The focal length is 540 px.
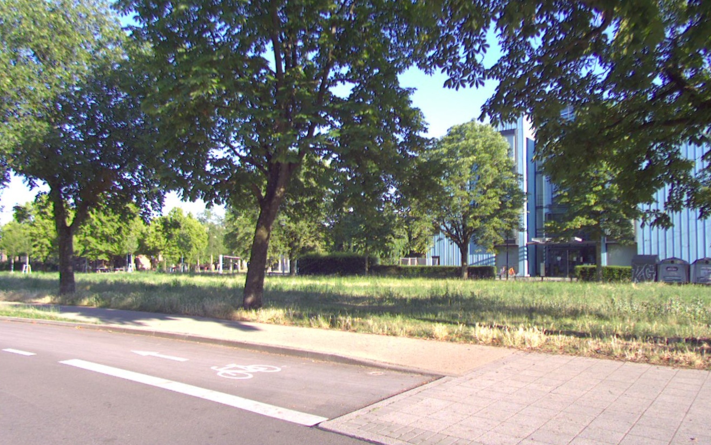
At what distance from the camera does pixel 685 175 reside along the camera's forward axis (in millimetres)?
12772

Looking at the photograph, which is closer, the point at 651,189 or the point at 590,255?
the point at 651,189

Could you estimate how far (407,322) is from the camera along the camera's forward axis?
10.5 m

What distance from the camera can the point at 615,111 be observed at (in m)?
11.5

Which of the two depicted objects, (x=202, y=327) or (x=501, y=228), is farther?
(x=501, y=228)

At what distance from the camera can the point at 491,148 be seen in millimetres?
34199

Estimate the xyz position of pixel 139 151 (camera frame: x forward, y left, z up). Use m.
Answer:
(17.37, 6.96, 2.23)

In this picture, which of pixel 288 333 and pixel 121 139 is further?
pixel 121 139

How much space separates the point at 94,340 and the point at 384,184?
300 inches

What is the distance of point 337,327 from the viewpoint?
10.3m

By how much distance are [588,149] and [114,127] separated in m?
15.4

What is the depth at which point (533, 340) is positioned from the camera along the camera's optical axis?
814 centimetres

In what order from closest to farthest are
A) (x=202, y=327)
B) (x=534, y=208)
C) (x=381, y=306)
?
(x=202, y=327)
(x=381, y=306)
(x=534, y=208)

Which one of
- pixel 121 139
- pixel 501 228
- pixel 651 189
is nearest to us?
pixel 651 189

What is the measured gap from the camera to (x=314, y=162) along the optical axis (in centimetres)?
1442

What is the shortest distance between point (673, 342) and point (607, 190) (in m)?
23.9

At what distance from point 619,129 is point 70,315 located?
13849 millimetres

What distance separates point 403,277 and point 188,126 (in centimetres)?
3182

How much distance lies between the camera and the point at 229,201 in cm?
1384

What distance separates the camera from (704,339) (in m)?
7.51

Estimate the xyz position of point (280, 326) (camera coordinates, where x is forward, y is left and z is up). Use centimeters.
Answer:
(1068, 149, -203)

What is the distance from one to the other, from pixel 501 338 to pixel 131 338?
671 centimetres

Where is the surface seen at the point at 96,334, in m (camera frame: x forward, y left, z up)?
(10.69, 5.22, -2.20)
